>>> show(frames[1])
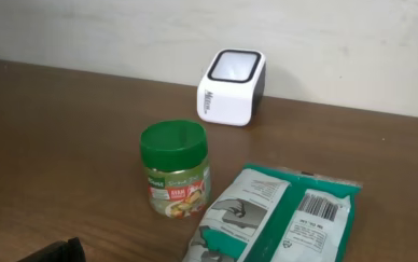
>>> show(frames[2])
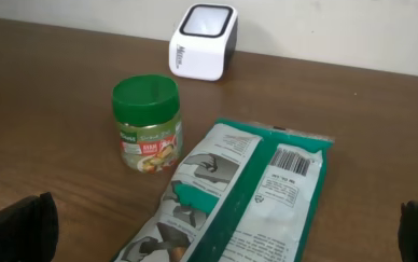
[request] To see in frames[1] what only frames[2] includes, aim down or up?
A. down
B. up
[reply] A. down
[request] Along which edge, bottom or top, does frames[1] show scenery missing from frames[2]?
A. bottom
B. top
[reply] B. top
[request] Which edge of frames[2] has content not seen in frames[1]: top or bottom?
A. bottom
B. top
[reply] A. bottom
